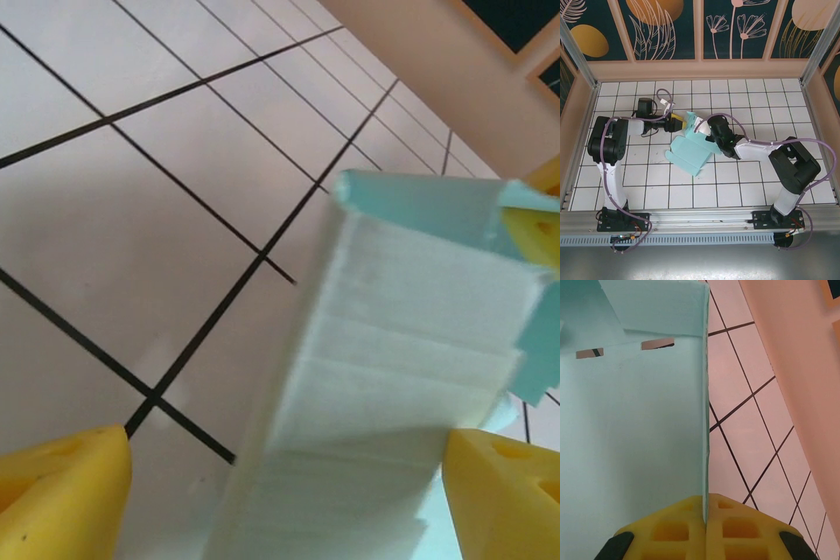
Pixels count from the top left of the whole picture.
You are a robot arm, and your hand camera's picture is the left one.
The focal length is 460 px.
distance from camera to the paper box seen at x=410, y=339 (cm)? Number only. 8
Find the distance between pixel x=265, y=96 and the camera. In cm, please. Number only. 34
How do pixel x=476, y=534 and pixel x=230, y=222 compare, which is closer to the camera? pixel x=476, y=534
